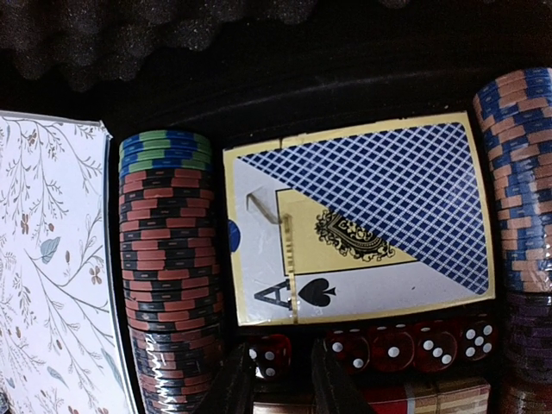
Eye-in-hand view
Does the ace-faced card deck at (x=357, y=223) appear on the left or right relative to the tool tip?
Right
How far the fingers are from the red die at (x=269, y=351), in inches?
Approx. 0.3 inches
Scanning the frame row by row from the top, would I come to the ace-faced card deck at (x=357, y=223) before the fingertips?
Yes
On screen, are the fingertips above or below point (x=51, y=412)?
Above
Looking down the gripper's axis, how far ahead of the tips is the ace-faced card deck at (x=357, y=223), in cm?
Approx. 1.7 centimetres
